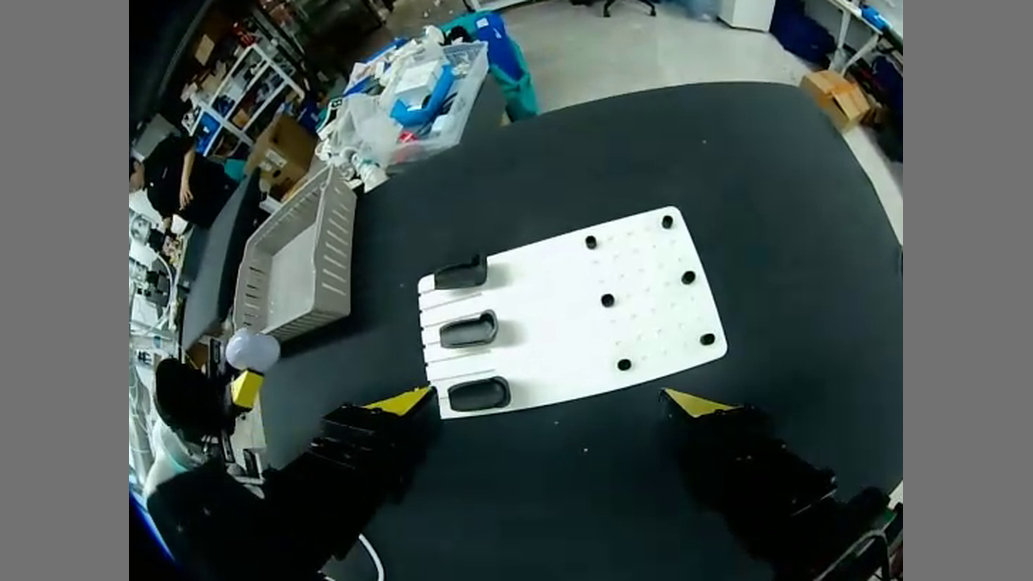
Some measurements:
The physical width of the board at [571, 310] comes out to 15.9 centimeters.
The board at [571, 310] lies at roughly 28.2 centimeters from the camera.
